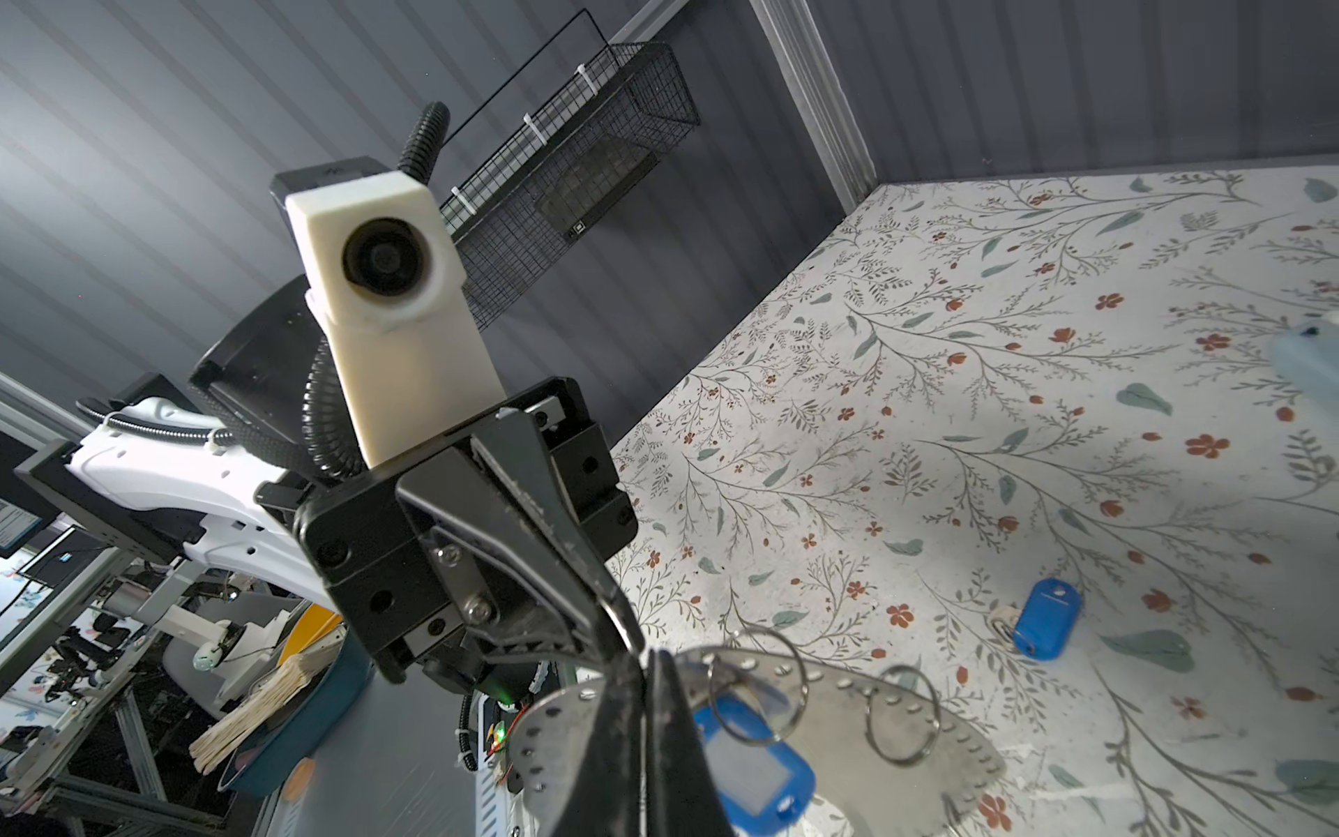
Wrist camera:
Guess the length of the blue tag @ (x=1053, y=605). In cm, please. No need to be exact. Don't use digits.
five centimetres
Depth of the blue tag @ (x=1053, y=605) from the viewer, in cm? No need to be exact. Don't use digits.
twenty-eight centimetres
